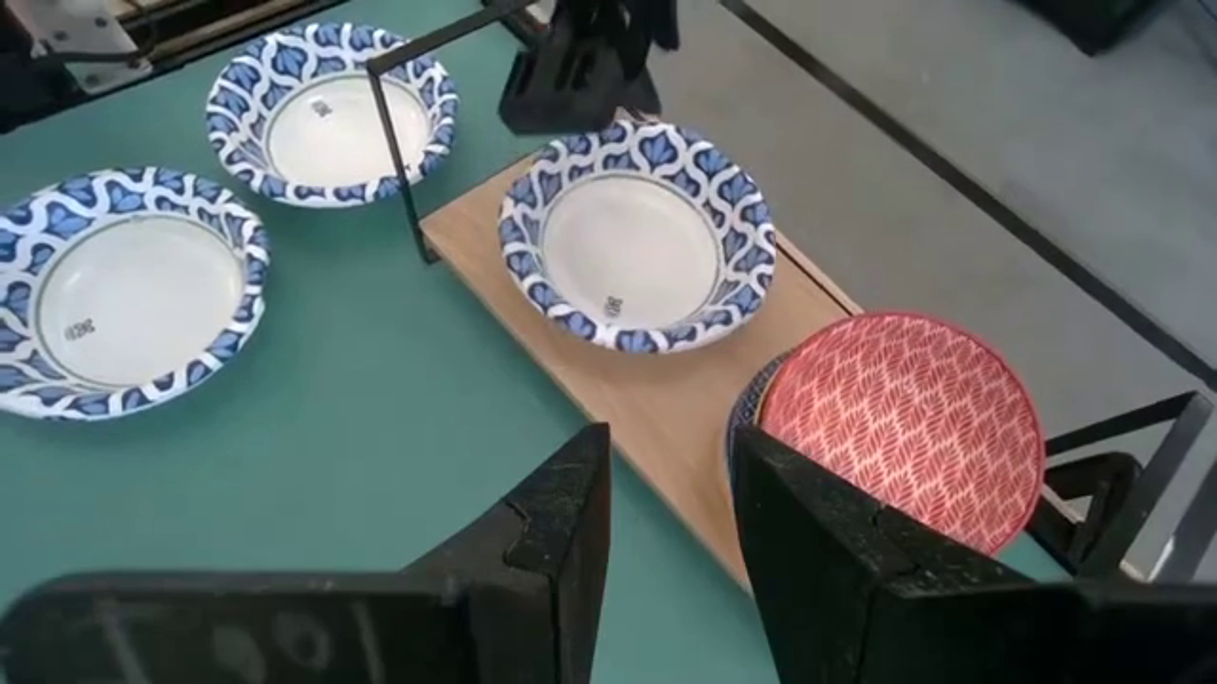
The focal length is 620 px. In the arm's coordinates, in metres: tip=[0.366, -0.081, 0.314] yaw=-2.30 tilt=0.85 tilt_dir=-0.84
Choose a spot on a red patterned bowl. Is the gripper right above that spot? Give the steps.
Red patterned bowl: pixel (909, 422)
Where the gripper would land: (567, 606)
Gap right in the picture ≈ 0.156 m
Gap up in the picture ≈ 0.071 m
Picture right, in the arm's axes = (cos(yaw), sin(yaw)) = (cos(-2.30), sin(-2.30)) = (-0.666, -0.746)
Picture up, in the arm's axes = (-sin(yaw), cos(yaw)) = (0.746, -0.666)
Move = gap right · picture right + gap up · picture up = 0.156 · (-0.666, -0.746) + 0.071 · (0.746, -0.666) = (-0.051, -0.164) m
Target = tip + move = (0.366, -0.081) + (-0.051, -0.164) = (0.315, -0.245) m
Distance to move = √((-0.051)² + (-0.164)²) = 0.172 m
Lined up (within 0.02 m)? 0.172 ≥ 0.02, so no
